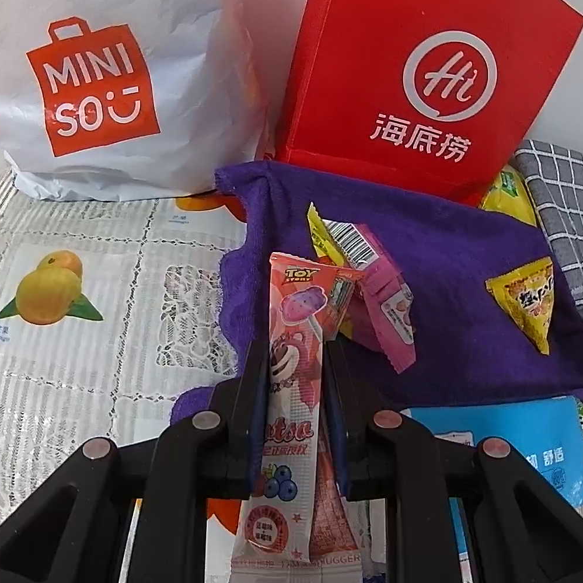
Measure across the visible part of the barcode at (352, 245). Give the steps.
Real size ≈ 3.3 cm
Edges: (332, 221), (369, 265)
Size in pixels = √((369 - 332)² + (265 - 221)²) = 57 px
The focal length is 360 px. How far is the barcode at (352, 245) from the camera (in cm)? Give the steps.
Depth = focal length · real size / size in pixels = 360 · 3.3 / 57 = 20.8 cm
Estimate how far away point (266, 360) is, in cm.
10.1
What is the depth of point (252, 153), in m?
0.306
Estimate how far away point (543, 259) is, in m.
0.259
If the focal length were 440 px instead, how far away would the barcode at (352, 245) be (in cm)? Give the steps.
Depth = focal length · real size / size in pixels = 440 · 3.3 / 57 = 25.5 cm
